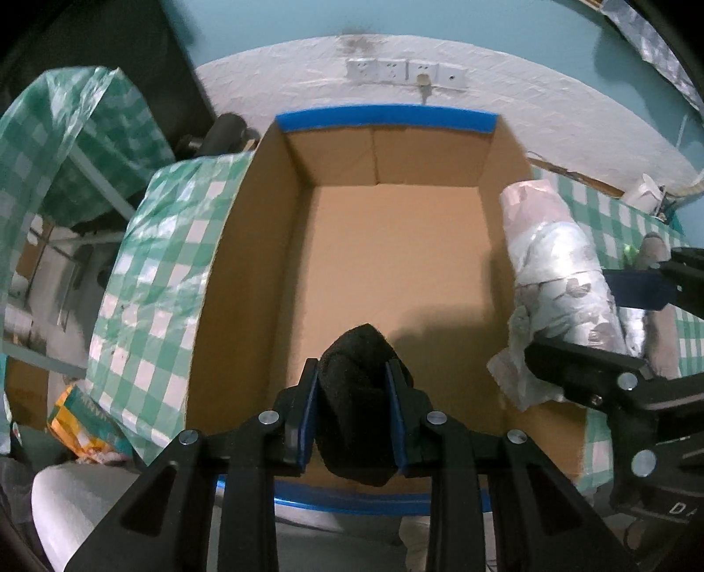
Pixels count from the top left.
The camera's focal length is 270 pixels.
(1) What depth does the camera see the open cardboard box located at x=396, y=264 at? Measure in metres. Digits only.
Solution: 0.26
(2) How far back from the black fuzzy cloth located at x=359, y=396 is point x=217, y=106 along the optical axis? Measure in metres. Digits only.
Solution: 0.59
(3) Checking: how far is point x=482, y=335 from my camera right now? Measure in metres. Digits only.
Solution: 0.23
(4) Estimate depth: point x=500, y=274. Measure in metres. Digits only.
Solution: 0.23
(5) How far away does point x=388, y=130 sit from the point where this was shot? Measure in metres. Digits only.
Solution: 0.23
